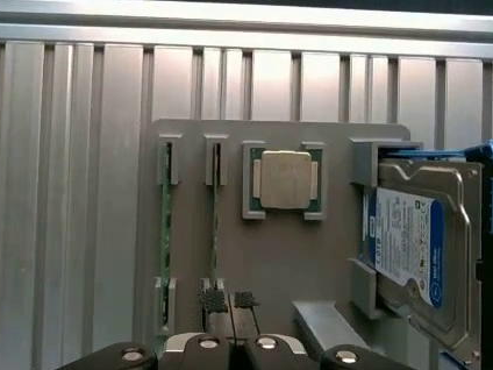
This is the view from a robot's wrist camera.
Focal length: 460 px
> From the camera's angle, does the square silver processor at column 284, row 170 head right if it's pushed away from the hard drive?
No.
> If you traced a finger across the picture starting from its left side, would it hit the square silver processor after the hard drive?
No.
